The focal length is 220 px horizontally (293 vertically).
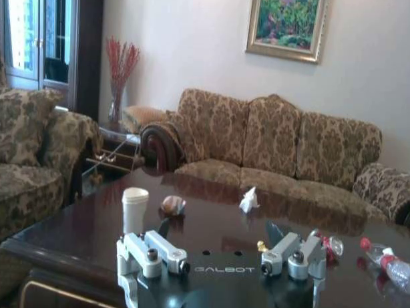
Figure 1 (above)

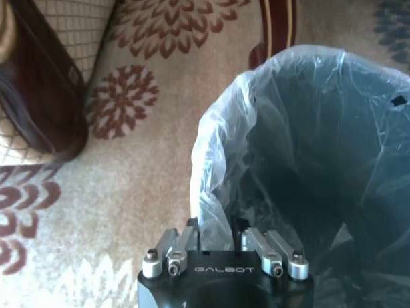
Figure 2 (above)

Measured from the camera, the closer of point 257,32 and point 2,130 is point 2,130.
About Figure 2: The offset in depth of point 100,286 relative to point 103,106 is -21 centimeters.
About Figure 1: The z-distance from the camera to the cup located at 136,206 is 63 centimeters.
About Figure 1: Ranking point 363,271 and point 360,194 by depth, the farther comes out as point 360,194.
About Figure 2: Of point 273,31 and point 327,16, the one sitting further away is point 327,16.
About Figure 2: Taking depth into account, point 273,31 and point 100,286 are 52 centimeters apart.
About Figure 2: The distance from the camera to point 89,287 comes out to 43 centimeters.
